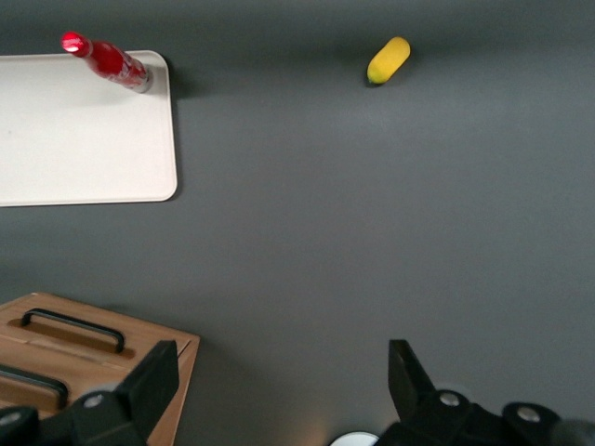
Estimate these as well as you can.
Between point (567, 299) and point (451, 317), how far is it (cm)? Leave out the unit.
22.8
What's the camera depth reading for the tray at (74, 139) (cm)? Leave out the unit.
65.0
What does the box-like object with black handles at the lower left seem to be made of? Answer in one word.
Wood
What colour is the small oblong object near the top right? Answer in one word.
Yellow
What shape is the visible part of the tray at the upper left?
It is rectangular with rounded corners.
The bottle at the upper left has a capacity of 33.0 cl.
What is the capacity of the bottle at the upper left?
The bottle has a capacity of 33.0 cl.
